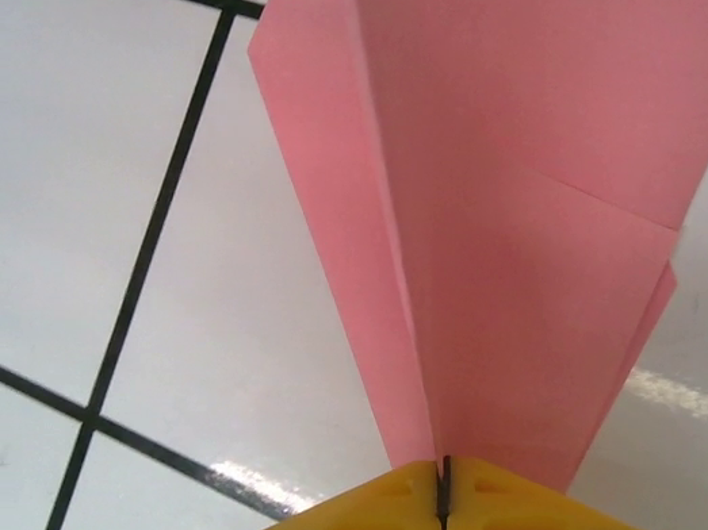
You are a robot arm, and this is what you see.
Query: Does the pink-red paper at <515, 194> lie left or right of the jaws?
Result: The answer is right.
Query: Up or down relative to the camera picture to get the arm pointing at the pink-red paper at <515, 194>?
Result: Up, in the camera frame.
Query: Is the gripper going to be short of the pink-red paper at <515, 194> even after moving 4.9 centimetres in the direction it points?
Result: nope
